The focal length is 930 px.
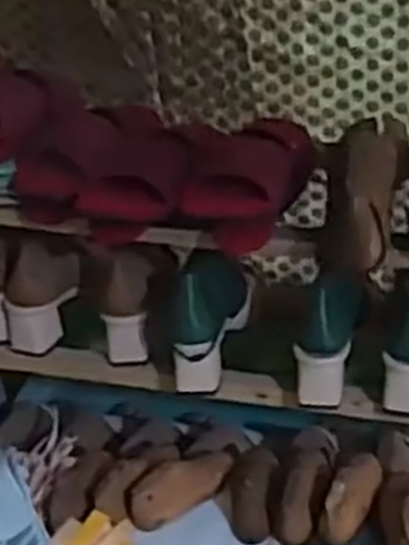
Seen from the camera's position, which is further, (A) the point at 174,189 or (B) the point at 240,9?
(B) the point at 240,9

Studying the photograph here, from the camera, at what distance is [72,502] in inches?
39.16

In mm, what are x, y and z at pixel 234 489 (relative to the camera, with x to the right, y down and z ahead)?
(33, 241, 1017)

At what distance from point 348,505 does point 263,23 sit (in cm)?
59.4

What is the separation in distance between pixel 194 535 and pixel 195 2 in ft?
2.119

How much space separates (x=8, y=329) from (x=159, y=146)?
1.130 ft

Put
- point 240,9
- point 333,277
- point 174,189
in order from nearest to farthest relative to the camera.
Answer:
point 174,189, point 333,277, point 240,9

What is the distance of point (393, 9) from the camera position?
1122 mm

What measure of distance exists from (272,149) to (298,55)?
0.317m

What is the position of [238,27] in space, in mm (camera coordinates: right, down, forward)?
(44, -299, 1191)

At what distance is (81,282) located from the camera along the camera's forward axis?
3.805 feet

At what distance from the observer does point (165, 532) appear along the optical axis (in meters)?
0.985

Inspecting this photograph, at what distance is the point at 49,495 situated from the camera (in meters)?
1.000

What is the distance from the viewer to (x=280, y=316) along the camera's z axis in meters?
1.374

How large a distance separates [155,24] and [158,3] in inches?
1.03

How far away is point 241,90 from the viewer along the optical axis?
122.9 centimetres

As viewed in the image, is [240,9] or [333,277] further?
[240,9]

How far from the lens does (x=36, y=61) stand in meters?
1.298

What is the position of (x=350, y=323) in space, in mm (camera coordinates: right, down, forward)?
(156, 55, 987)

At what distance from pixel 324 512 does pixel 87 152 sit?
0.438 m

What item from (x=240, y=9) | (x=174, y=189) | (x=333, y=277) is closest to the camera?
(x=174, y=189)

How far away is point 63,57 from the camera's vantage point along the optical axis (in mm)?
1287
